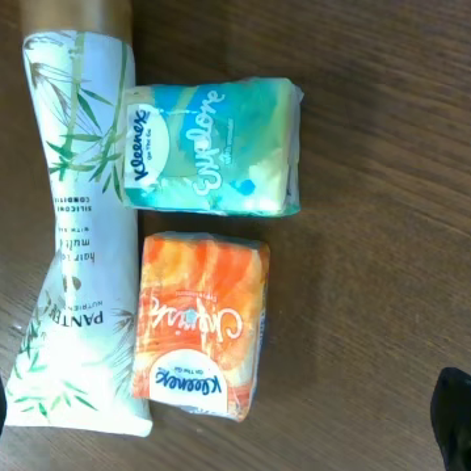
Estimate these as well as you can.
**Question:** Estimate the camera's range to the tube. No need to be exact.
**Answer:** 19 centimeters

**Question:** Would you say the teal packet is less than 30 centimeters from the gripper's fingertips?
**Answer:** Yes

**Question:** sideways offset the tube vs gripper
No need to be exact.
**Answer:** Left by 7 centimeters

